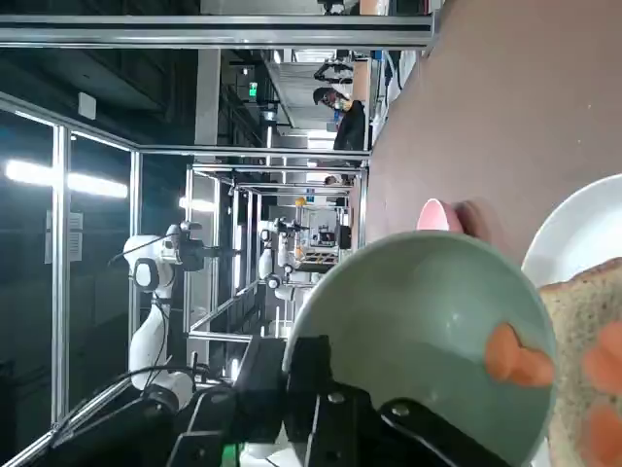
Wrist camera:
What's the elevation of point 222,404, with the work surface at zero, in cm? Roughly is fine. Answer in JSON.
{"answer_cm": 18}
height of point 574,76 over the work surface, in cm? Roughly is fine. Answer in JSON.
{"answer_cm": 0}
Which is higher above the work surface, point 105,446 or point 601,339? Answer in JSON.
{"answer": "point 105,446"}
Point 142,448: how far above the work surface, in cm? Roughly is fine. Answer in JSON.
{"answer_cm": 19}
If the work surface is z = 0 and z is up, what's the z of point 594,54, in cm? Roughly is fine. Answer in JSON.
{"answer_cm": 0}
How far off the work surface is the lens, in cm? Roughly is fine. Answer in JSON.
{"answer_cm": 15}
